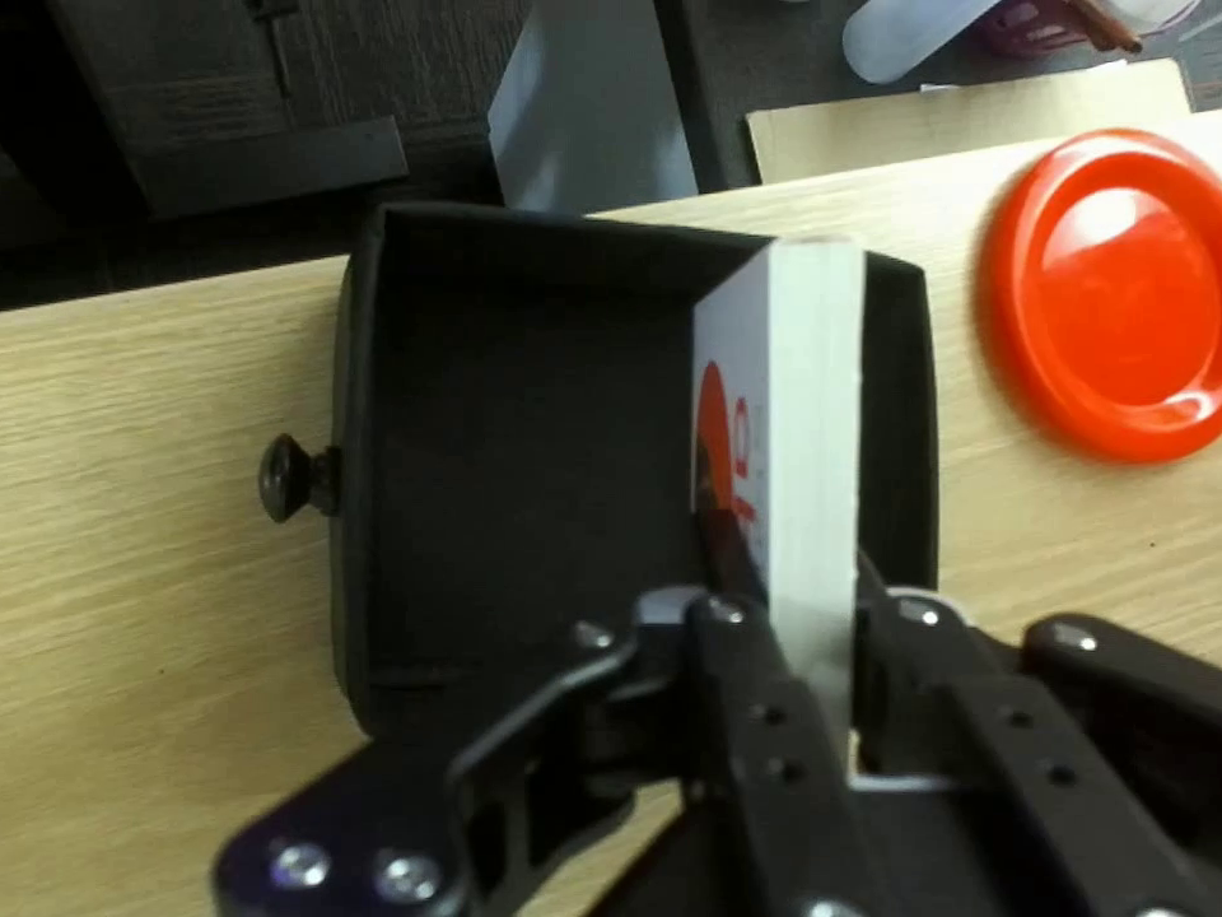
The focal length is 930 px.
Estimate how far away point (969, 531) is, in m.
0.351
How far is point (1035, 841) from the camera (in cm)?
8.0
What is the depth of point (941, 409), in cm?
35.0
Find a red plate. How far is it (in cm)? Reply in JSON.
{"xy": [1128, 292], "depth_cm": 37.6}
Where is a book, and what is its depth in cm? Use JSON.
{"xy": [815, 420], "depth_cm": 13.4}
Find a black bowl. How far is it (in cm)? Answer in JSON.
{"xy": [528, 447], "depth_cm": 29.8}
